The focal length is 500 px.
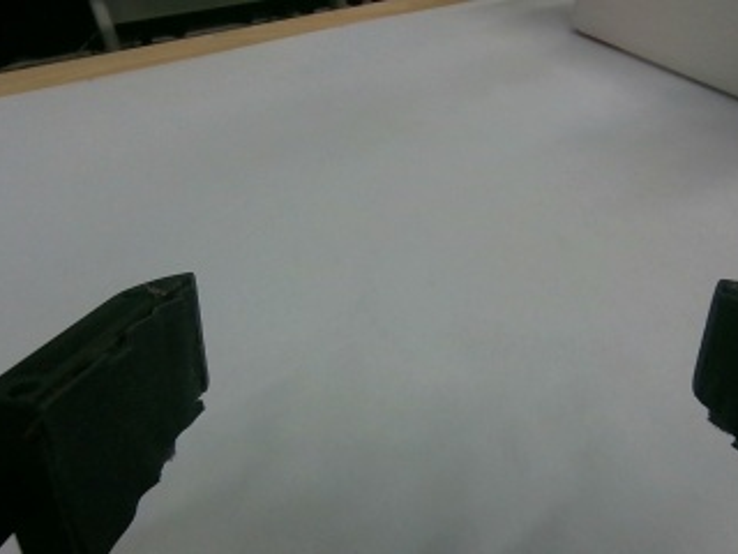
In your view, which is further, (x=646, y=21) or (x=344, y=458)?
(x=646, y=21)

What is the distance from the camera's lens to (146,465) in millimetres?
78

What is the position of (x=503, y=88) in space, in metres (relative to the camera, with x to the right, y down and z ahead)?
(0.095, -0.132, 0.346)

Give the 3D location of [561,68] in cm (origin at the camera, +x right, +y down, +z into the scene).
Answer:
(14.7, -15.9, 37.2)

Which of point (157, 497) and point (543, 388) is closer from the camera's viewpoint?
point (157, 497)

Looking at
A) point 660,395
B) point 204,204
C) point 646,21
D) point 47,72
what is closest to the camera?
point 660,395

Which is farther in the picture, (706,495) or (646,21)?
(646,21)

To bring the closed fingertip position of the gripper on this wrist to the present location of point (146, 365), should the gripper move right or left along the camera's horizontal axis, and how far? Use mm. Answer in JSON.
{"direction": "left", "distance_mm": 51}

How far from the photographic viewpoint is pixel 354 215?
0.809 feet

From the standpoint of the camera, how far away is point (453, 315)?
0.659 ft

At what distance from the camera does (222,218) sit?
0.245 m

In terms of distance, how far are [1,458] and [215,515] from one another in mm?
101

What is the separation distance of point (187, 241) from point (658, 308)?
0.208 m

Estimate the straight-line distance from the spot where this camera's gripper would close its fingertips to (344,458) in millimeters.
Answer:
73

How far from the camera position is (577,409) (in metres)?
0.170

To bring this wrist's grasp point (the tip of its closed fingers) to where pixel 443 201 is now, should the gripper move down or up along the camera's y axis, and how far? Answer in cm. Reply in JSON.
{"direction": "up", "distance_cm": 4.6}

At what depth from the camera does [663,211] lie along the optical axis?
0.247 meters

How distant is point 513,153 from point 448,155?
38mm

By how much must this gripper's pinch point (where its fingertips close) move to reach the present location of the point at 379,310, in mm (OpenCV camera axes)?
(-13, 6, 91)

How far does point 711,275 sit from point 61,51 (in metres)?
2.205

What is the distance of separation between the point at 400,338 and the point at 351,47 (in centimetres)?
29.2

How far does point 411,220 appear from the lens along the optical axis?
24.4 cm

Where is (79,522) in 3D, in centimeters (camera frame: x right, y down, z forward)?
(-3.6, 3.1, 6.5)

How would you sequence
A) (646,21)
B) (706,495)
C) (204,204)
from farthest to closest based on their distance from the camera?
(646,21), (204,204), (706,495)

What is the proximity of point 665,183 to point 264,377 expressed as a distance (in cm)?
23.4

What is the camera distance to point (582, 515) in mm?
145

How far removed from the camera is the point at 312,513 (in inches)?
5.84
